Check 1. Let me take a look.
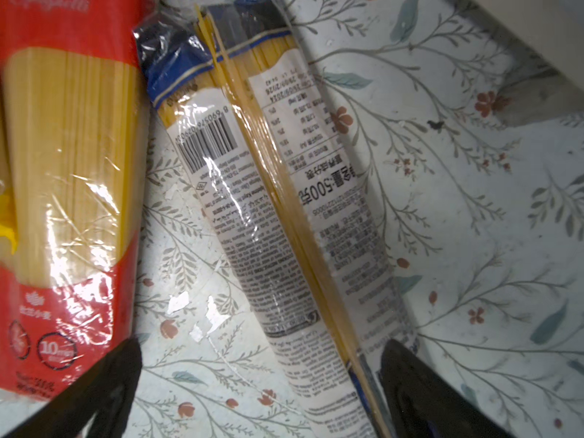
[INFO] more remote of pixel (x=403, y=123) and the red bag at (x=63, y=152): pixel (x=403, y=123)
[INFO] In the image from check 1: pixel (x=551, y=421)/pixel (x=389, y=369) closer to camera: pixel (x=389, y=369)
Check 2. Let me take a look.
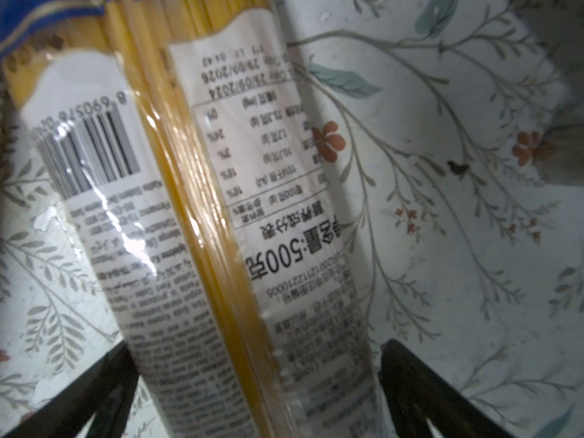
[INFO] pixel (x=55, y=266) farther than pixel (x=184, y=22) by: 2.5 cm
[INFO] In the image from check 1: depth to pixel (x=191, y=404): 16.5 cm
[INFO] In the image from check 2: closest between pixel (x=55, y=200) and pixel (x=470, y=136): pixel (x=55, y=200)
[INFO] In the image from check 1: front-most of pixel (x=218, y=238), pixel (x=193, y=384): pixel (x=218, y=238)
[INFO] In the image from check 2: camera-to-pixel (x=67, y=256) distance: 8.5 cm
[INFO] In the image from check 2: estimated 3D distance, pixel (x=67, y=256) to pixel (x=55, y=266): 0.6 cm
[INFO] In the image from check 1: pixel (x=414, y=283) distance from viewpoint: 17.5 cm
